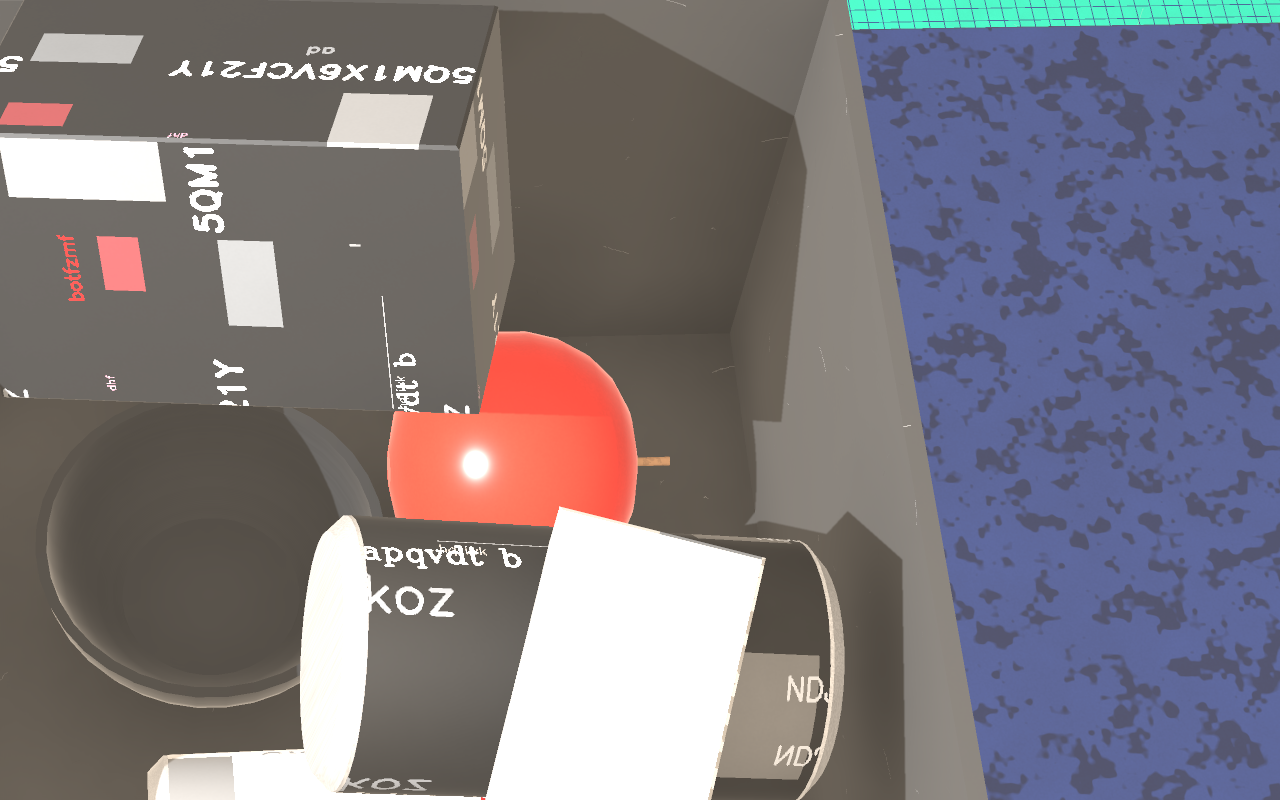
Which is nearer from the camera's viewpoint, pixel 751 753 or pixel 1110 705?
pixel 751 753

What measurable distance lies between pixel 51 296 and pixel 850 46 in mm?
215

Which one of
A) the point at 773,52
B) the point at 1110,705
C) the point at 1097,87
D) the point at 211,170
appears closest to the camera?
the point at 211,170

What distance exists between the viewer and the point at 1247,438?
0.920 meters

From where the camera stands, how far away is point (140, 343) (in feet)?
2.341

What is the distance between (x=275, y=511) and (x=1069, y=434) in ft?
0.816

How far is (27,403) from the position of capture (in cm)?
86.6

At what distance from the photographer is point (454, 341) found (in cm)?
70.4

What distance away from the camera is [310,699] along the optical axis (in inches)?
27.84

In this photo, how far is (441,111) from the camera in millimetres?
683

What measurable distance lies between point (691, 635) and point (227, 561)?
0.229 m

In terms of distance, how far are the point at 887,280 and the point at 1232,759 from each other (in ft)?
0.732

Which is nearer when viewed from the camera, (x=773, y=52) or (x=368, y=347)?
(x=368, y=347)

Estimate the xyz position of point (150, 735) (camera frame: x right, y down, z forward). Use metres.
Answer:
(-0.137, 0.094, 0.818)

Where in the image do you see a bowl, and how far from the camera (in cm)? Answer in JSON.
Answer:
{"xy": [194, 545], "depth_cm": 84.5}

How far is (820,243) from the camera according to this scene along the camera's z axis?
78.6 centimetres

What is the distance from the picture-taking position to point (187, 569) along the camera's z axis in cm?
84.1

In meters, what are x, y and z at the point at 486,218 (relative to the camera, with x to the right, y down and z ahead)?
(-0.038, -0.044, 0.717)
